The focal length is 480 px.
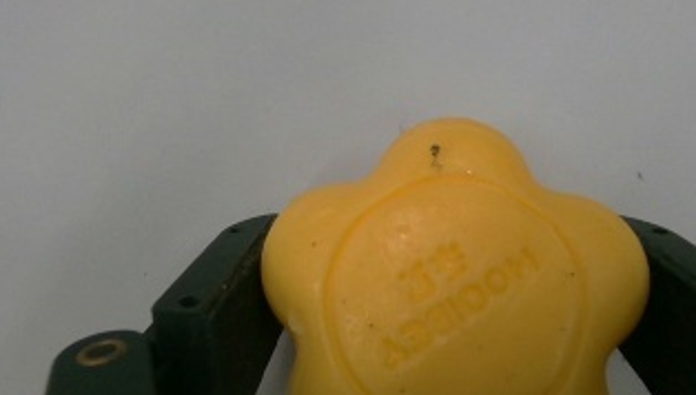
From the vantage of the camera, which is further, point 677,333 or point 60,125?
point 60,125

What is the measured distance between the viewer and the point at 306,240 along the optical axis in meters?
0.071

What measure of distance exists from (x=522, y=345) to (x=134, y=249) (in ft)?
0.306

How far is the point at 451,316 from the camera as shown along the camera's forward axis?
6.0 cm

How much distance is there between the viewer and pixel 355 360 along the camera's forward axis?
0.199ft

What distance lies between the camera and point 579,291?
0.060 m

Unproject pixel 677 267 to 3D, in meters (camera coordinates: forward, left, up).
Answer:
(0.067, -0.049, -0.010)

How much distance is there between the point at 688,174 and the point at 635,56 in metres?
0.032

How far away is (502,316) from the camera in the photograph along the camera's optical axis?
0.059m

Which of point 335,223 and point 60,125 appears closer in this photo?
point 335,223

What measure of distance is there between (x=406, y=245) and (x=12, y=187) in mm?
111

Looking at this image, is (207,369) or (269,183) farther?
(269,183)

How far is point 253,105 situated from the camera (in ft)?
0.409

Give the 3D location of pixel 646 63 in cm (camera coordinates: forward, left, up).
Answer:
(11.3, -7.3, 3.3)

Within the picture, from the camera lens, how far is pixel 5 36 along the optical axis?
142mm

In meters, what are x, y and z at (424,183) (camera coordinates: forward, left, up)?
(0.068, -0.011, 0.002)

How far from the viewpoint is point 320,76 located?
0.409 feet

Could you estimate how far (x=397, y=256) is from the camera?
0.208 feet

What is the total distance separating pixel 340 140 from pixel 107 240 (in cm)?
6.0

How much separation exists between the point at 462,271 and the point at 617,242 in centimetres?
2.4
